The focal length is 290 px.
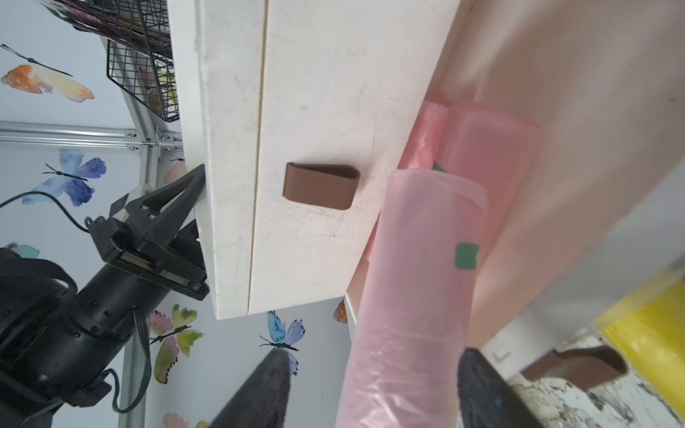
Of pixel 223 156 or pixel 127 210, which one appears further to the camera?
pixel 127 210

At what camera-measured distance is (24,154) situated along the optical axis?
0.628 m

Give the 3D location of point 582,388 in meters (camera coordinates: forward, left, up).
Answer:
(0.123, -0.106, -0.072)

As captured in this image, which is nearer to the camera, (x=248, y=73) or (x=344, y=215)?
(x=248, y=73)

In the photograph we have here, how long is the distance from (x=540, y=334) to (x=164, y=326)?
686mm

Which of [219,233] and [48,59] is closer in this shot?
[219,233]

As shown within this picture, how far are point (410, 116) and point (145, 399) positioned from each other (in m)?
0.645

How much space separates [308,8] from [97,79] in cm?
64.0

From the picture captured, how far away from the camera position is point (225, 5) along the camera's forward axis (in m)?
0.098

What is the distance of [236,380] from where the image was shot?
61.3cm

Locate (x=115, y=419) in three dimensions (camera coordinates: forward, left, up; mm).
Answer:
(512, 361, -306)

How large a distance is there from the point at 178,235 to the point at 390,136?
231 millimetres

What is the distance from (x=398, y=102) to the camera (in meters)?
0.142

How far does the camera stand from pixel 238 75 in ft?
0.371

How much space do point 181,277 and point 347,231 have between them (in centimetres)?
18.5

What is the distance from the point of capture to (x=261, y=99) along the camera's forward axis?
12.2 centimetres

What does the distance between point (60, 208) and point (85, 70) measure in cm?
26.3

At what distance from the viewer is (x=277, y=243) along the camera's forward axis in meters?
0.184

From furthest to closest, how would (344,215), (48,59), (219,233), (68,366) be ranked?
(48,59) > (68,366) > (344,215) > (219,233)

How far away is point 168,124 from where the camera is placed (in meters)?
0.676

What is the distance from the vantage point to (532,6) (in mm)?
153

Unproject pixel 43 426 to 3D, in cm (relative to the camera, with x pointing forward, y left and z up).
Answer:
(28.3, 25.8, -17.2)

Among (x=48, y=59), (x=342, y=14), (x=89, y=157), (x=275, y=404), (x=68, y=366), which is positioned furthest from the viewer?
(x=89, y=157)
